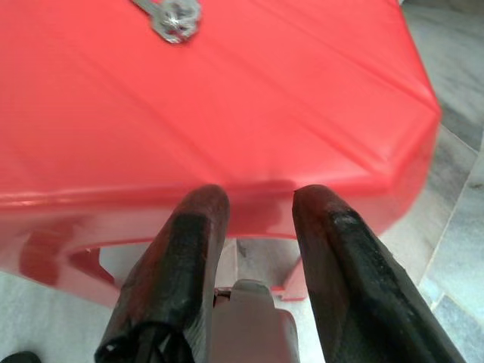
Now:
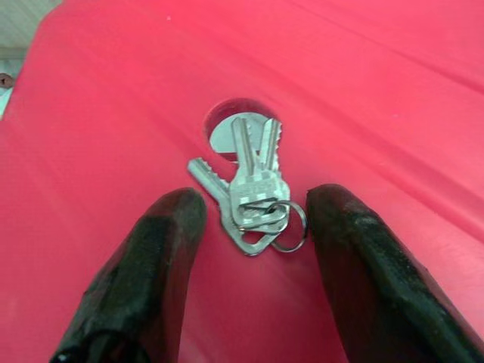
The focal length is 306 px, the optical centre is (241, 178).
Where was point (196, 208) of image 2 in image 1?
on the gripper
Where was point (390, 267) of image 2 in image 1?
on the gripper
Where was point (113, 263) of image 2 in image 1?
on the gripper
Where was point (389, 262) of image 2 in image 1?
on the gripper
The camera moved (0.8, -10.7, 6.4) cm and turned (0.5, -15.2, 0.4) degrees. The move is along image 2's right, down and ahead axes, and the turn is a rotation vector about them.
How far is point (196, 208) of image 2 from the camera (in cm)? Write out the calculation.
In image 1: it moves with the camera, so can't triangulate
Estimated depth ≈ 9.9 cm
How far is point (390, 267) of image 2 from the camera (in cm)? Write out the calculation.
In image 1: it moves with the camera, so can't triangulate
Estimated depth ≈ 6.0 cm
